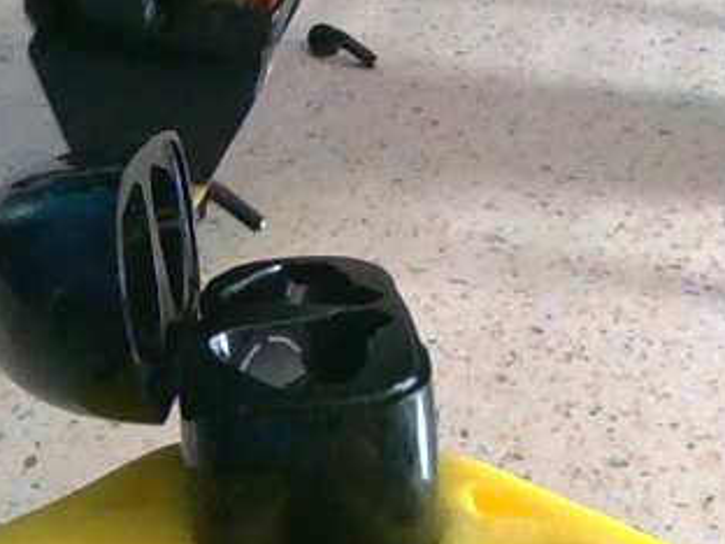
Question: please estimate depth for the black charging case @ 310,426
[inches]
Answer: around 2.5 in

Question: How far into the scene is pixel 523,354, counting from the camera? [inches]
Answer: around 11.1 in

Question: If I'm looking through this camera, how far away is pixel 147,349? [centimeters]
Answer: around 6.7 cm

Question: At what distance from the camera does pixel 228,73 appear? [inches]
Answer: around 8.6 in

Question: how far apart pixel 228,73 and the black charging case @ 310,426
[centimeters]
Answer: around 17.0 cm

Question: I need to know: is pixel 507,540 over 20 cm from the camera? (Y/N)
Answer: N

